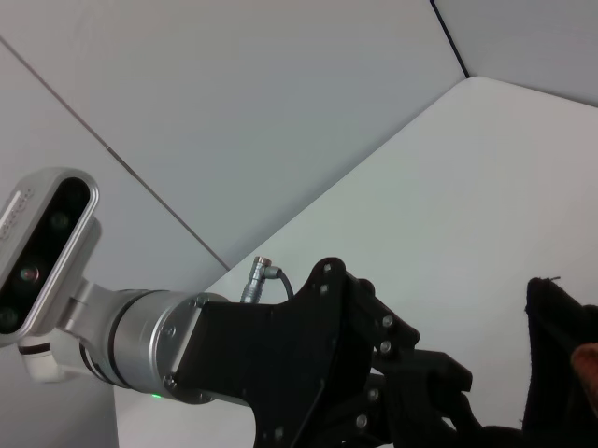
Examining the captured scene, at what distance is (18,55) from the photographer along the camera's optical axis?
0.579 meters

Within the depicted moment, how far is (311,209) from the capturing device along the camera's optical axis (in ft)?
2.374

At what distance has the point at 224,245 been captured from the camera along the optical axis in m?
0.752

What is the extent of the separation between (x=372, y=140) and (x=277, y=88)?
0.154 meters

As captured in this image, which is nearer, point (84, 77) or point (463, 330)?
point (463, 330)

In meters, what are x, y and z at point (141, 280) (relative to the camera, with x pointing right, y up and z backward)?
(-0.211, -0.071, -0.732)

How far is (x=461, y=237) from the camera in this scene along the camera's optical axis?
21.50 inches

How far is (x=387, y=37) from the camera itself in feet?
2.338

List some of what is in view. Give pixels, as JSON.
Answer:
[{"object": "bag", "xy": [561, 327]}]

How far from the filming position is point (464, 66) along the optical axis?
766 millimetres

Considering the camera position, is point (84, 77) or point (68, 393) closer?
point (84, 77)

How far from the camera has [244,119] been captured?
2.265ft

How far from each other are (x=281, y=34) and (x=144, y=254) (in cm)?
31.9

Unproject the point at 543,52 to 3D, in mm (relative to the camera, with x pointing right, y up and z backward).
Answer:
(255, 185, -611)

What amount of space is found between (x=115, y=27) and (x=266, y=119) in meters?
0.197

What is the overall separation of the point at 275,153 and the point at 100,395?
411 mm

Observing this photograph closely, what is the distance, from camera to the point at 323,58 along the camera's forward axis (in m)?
0.695

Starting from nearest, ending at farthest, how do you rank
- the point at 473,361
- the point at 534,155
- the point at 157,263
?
the point at 473,361 < the point at 534,155 < the point at 157,263
